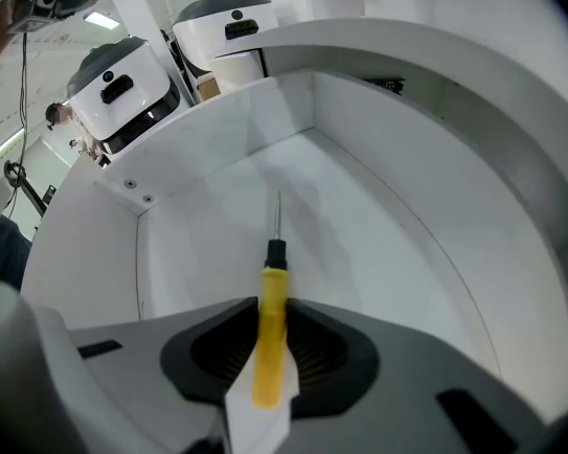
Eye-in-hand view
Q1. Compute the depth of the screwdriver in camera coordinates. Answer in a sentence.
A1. The screwdriver sits about 4.2 inches away.

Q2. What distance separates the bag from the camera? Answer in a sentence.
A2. I don't see any bag in this image.

